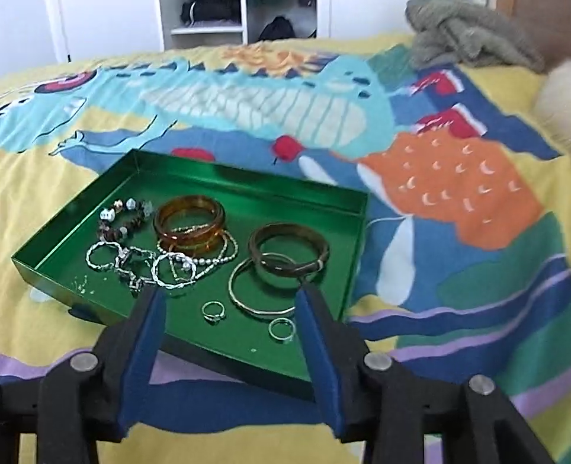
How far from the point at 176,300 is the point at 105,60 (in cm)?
103.9

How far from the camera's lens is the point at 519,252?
286mm

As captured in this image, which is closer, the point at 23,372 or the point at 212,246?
the point at 23,372

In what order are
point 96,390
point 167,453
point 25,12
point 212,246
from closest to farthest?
point 96,390, point 167,453, point 212,246, point 25,12

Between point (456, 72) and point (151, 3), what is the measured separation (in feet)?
6.36

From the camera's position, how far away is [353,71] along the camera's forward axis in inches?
31.04

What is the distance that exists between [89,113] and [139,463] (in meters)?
0.63

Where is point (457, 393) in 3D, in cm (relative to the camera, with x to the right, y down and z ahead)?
(4.4, 4.1, 7.7)

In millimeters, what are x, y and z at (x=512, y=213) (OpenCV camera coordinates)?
(230, -13, 315)

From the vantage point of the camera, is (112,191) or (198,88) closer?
(112,191)

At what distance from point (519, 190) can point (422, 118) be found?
0.26m

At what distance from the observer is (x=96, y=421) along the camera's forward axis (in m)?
0.06

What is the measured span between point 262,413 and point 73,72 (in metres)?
1.10

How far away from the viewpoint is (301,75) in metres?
0.75

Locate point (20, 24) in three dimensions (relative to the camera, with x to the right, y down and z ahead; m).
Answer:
(-1.662, -1.316, 1.576)

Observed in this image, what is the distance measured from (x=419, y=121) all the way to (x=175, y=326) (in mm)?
475

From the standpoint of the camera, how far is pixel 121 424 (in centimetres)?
6.4

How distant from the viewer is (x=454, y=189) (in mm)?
381

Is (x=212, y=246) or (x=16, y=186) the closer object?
(x=212, y=246)

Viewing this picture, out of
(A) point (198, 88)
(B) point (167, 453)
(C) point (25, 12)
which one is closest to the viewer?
(B) point (167, 453)

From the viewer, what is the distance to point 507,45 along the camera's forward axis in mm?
577

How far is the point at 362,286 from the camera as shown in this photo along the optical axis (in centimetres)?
31.2

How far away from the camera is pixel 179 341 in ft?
0.79
